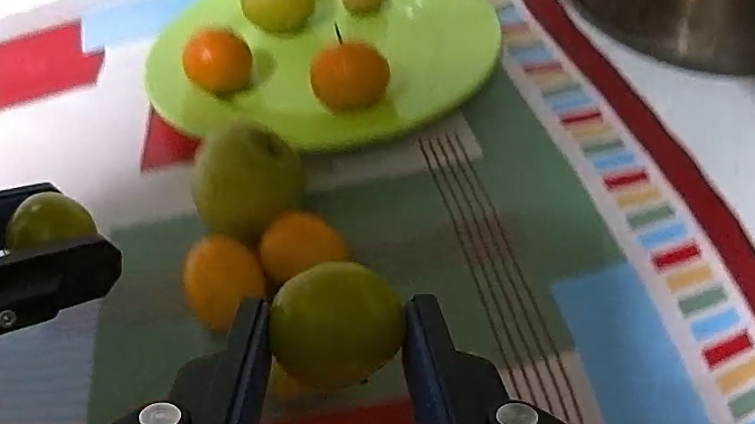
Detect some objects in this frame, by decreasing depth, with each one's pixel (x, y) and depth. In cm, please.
- orange fruit: [218, 61], 30.2 cm
- orange fruit: [350, 75], 27.6 cm
- orange fruit: [295, 242], 20.9 cm
- orange fruit: [219, 271], 20.1 cm
- orange fruit: [281, 388], 18.1 cm

